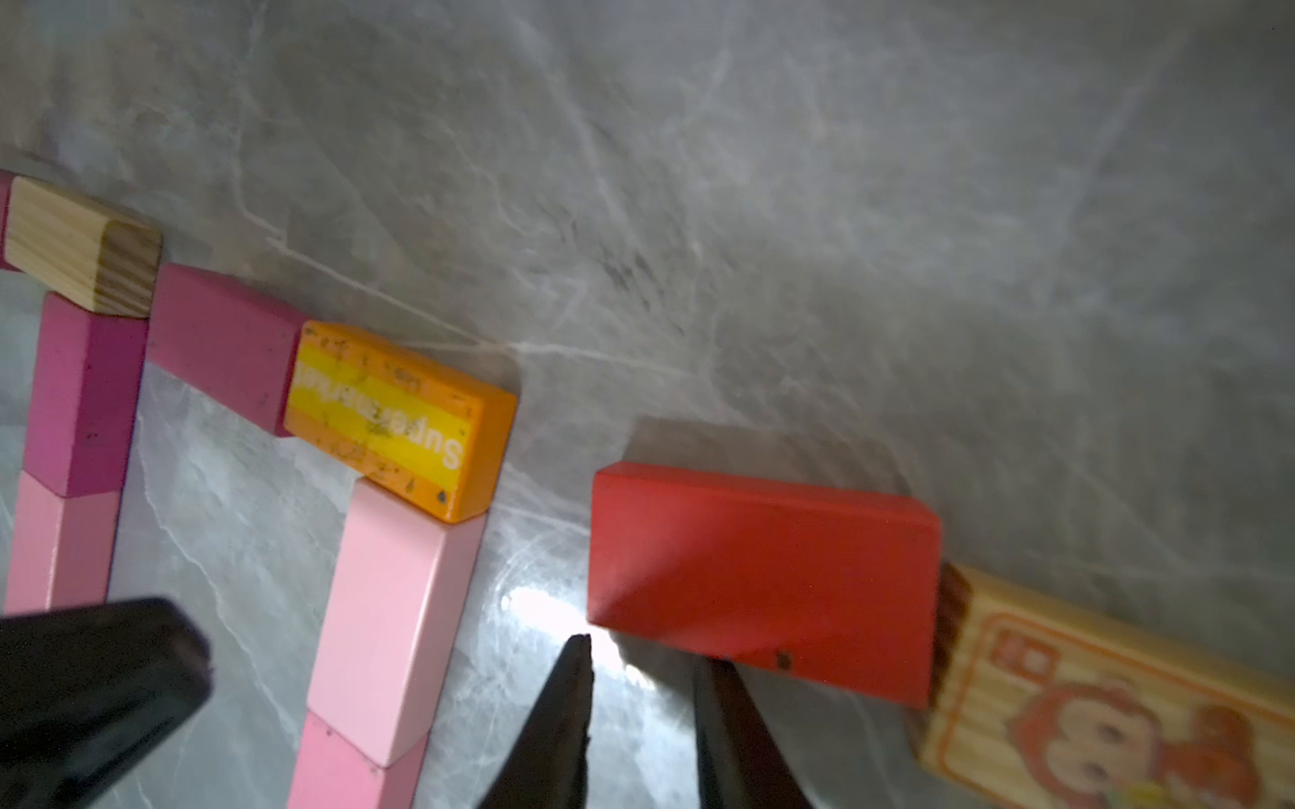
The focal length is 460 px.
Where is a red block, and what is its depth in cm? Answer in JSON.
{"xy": [784, 577], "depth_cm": 7.8}
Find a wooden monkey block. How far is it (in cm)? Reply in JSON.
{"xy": [402, 416], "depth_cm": 10.6}
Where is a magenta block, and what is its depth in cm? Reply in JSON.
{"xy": [222, 332], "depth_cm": 12.4}
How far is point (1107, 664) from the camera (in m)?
0.066
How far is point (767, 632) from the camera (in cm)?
7.9
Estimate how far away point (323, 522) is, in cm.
13.5
